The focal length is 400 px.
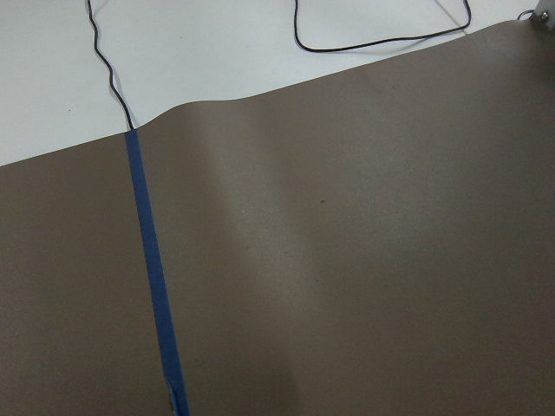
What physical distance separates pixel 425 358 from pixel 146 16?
57.3 cm

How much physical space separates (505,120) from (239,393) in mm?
271

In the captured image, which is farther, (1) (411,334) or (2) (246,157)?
(2) (246,157)

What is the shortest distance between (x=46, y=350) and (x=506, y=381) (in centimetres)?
26.4

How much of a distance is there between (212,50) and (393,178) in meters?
0.35

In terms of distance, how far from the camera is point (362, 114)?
32.0 cm

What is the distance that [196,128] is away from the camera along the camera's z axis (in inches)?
12.58

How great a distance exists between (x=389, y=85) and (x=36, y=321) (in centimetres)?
31.0

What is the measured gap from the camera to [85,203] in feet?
0.96

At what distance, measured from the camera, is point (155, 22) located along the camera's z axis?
22.43 inches

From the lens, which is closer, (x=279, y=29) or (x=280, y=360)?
(x=280, y=360)

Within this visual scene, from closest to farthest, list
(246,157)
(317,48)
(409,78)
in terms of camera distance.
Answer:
(246,157), (409,78), (317,48)

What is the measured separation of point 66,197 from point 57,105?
0.853 feet

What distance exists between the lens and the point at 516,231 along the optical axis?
0.26 meters

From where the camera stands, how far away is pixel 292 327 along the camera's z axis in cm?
23.9

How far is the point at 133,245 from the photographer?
274 millimetres

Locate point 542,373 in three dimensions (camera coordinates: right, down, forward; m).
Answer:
(0.143, 0.088, 0.217)

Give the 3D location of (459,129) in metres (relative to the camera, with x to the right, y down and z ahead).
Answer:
(0.138, -0.061, 0.306)

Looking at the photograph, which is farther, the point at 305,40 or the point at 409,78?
the point at 305,40

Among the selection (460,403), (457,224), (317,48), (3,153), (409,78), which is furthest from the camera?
(317,48)

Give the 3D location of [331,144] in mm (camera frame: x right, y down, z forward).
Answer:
(41, -50, 307)

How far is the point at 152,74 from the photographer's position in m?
0.52

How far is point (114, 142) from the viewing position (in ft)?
1.05
